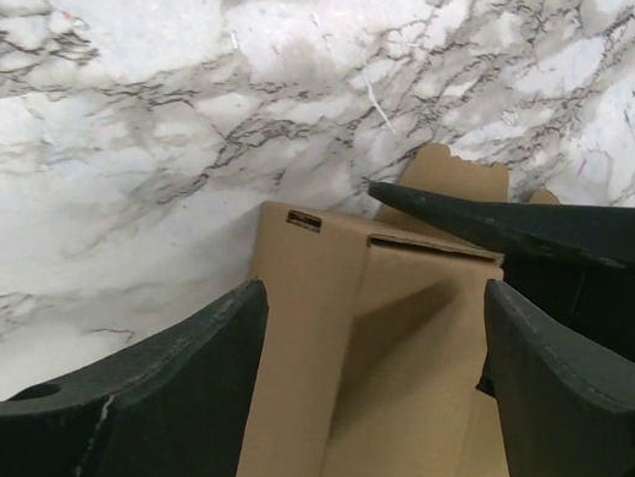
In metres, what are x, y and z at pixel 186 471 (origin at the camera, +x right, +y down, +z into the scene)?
(-0.022, 0.041, 0.098)

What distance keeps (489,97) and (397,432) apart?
0.181 m

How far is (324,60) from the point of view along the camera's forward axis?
226 mm

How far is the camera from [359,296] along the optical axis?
0.473ft

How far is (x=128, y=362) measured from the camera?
0.311 feet

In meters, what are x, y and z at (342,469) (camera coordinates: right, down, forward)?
(0.007, 0.065, 0.150)

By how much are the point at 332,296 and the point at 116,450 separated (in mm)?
88

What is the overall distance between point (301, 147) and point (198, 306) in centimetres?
7.8

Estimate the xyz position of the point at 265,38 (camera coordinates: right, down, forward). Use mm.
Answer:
(-20, -80, 215)

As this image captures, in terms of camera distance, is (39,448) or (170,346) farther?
(170,346)

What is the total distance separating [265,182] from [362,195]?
0.046m

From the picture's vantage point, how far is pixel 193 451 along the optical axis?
101 mm

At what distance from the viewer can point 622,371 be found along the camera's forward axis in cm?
7.8

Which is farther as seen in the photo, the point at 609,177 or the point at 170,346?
the point at 609,177

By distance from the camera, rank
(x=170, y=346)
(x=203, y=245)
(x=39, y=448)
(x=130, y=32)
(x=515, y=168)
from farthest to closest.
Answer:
(x=515, y=168) > (x=203, y=245) > (x=130, y=32) > (x=170, y=346) > (x=39, y=448)

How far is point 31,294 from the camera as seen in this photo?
0.661 ft

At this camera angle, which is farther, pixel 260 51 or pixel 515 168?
pixel 515 168

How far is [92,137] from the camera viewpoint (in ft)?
0.655

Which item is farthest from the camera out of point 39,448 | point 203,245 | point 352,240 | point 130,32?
point 203,245

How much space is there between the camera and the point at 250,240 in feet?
0.747

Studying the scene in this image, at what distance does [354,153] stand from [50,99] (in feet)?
0.382

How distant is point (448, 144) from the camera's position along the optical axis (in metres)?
0.257

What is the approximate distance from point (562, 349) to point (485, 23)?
21.3 centimetres
